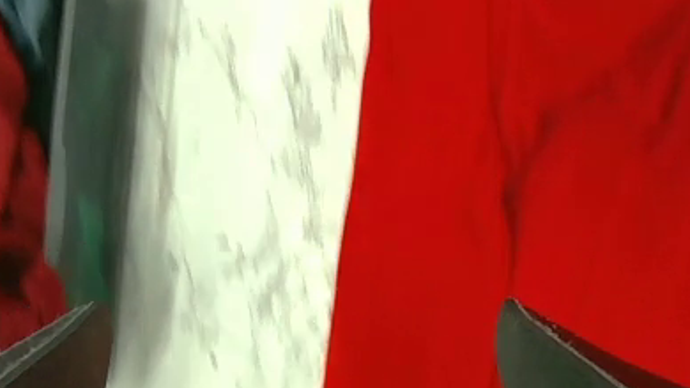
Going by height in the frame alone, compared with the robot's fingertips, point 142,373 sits lower.
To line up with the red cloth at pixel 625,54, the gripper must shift right.
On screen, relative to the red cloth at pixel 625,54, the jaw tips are lower.
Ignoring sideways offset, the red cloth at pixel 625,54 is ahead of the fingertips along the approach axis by 18.7 cm.
